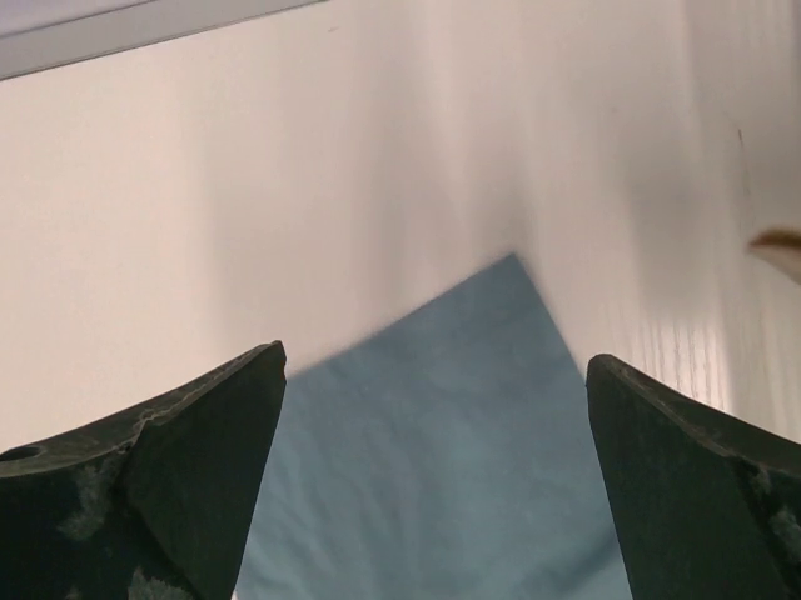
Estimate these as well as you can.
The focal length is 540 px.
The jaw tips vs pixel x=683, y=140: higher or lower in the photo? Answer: Lower.
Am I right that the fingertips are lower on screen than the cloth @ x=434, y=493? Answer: No.
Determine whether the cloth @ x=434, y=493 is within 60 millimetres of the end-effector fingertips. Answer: No.
